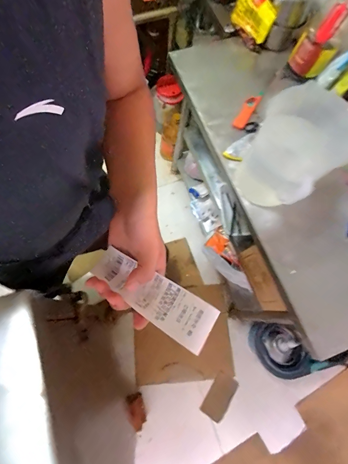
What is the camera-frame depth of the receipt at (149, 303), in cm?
34.4
